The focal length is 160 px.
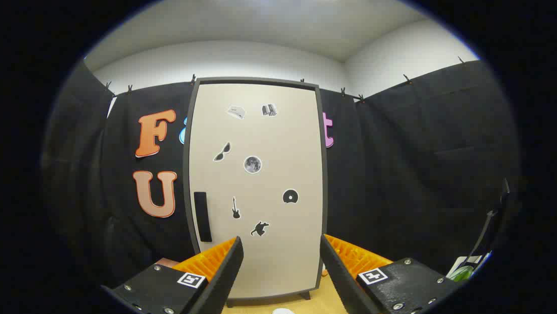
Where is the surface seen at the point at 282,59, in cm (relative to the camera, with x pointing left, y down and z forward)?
(-3.1, -99.8, 122.9)

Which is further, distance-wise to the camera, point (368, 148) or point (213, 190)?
point (368, 148)

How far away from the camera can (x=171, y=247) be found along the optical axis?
2.280 feet

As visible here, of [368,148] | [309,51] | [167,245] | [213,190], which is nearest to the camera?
[213,190]

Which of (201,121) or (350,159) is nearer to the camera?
(201,121)

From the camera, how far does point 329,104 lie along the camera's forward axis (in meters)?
1.173

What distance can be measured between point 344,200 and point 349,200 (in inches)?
2.09

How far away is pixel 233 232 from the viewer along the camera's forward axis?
35.3 cm

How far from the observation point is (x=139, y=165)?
71.1cm

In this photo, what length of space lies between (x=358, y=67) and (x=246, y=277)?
74.93 inches

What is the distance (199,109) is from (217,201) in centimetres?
26.9

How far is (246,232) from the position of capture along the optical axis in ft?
1.184

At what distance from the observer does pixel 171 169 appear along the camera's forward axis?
766 mm

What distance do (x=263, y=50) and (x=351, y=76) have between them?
0.892 meters

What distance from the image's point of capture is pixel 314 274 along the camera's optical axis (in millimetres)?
383

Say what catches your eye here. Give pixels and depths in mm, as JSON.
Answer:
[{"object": "shoe cabinet", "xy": [256, 189], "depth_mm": 384}, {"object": "dark upright handle", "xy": [202, 216], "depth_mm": 323}]

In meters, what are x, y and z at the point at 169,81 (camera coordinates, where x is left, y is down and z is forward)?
(0.817, -0.676, 0.913)

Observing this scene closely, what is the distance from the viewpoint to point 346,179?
112.9 centimetres
